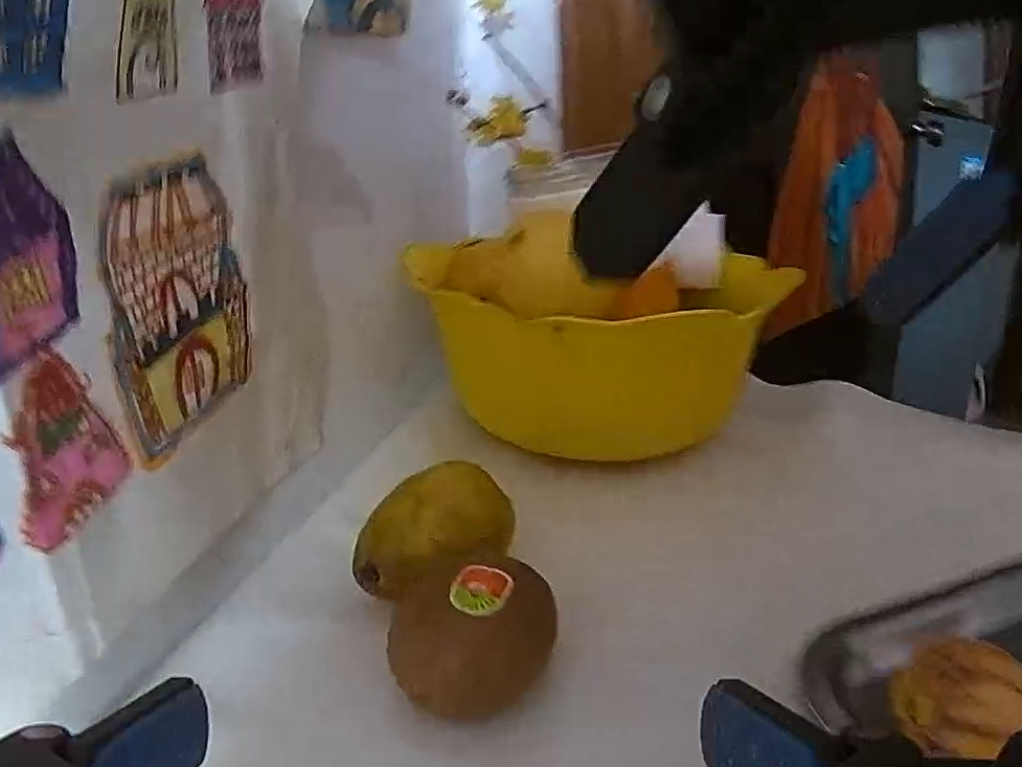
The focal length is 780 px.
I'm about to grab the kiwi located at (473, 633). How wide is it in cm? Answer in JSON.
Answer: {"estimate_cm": 5.3}
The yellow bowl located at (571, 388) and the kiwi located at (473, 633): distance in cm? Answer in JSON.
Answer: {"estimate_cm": 16.2}
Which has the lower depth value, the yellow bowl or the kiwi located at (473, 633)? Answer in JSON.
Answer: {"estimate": "kiwi"}
